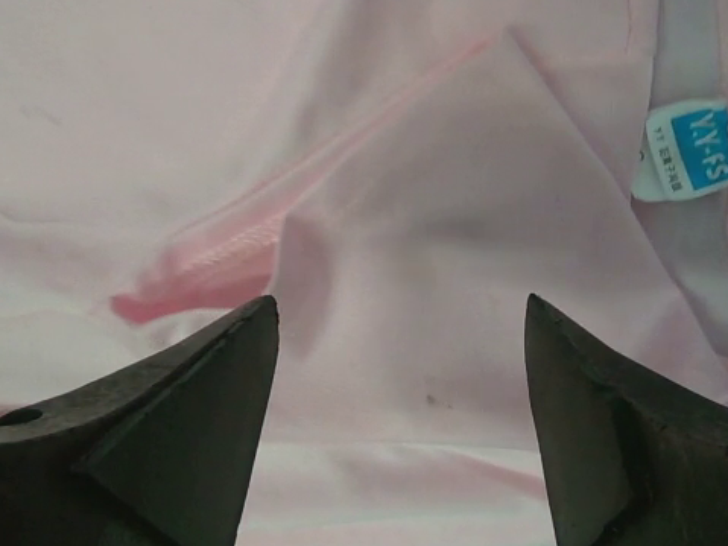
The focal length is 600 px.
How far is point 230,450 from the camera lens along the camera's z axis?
119 mm

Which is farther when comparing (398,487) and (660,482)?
(398,487)

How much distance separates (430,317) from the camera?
194mm

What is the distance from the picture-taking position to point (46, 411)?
0.085 m

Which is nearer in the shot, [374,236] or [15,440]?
[15,440]

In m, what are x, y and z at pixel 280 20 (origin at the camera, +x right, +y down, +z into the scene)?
(-0.023, -0.071, 0.166)

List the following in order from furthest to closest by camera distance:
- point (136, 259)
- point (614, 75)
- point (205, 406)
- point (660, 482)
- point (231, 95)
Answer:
point (136, 259) → point (231, 95) → point (614, 75) → point (205, 406) → point (660, 482)

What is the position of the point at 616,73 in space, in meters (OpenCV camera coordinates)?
(0.068, -0.054, 0.152)

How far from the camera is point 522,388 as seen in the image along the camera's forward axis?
0.198 metres

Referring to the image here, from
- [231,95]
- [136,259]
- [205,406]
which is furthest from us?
[136,259]

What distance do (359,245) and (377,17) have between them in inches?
2.67

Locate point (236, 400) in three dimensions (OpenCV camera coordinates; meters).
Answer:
(-0.025, 0.025, 0.121)

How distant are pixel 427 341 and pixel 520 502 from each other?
7.4 centimetres

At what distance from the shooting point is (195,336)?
11.9 cm

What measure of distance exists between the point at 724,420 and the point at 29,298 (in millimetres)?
224

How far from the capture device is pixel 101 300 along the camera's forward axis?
8.60 inches

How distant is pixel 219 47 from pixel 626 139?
119mm

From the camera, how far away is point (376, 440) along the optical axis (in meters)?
0.218

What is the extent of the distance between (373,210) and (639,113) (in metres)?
0.081

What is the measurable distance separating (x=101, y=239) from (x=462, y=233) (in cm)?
12.1

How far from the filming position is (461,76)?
0.530 feet

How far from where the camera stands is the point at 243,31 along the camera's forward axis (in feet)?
0.556

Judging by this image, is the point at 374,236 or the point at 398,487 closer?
the point at 374,236
